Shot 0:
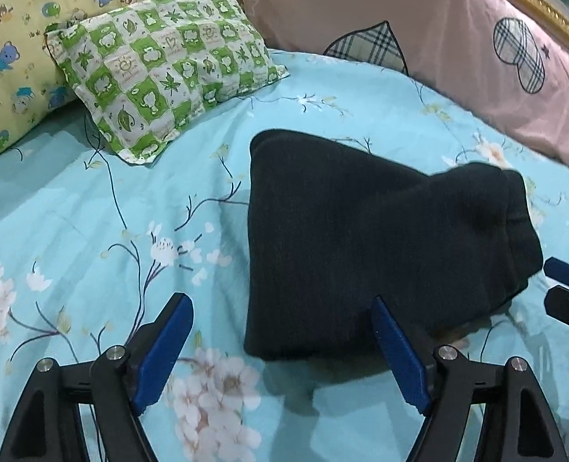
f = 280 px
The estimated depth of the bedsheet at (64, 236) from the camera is 17.6 cm.
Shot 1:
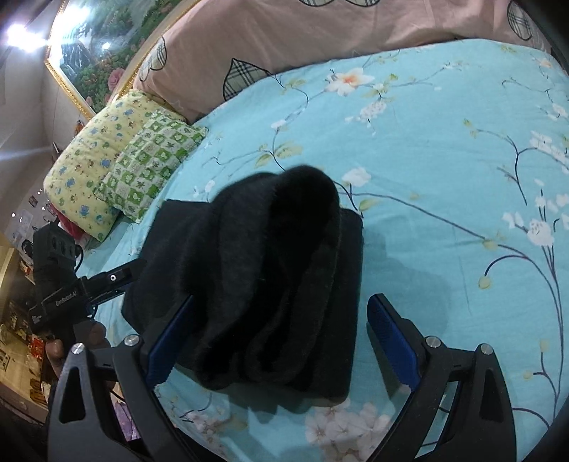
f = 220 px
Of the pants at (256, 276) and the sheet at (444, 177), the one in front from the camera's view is the pants.
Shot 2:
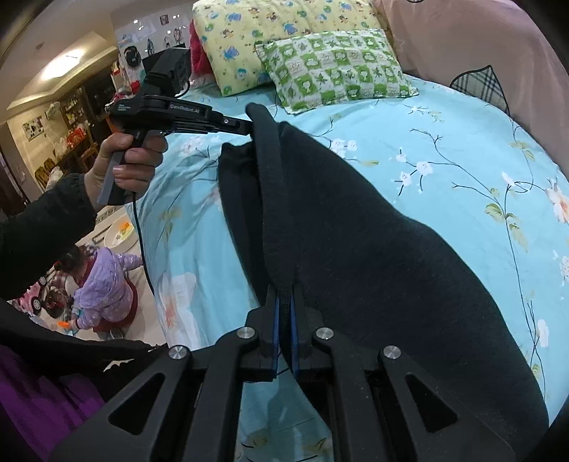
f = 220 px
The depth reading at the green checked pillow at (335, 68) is 36.4 cm.
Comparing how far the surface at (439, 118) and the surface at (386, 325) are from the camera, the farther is the surface at (439, 118).
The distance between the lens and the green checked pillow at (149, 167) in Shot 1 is 51.1 cm.
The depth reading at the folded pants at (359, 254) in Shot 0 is 15.3 cm.
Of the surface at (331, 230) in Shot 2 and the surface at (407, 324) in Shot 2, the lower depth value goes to the surface at (407, 324) in Shot 2.
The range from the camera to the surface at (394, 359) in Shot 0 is 8.5 cm.
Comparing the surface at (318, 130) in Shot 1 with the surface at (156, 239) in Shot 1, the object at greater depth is the surface at (318, 130) in Shot 1.
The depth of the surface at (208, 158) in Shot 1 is 45.7 cm.
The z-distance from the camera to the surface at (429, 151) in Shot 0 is 36.0 cm.
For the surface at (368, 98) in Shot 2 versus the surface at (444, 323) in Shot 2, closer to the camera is the surface at (444, 323) in Shot 2.
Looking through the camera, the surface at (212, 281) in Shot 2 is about 18.4 cm away.
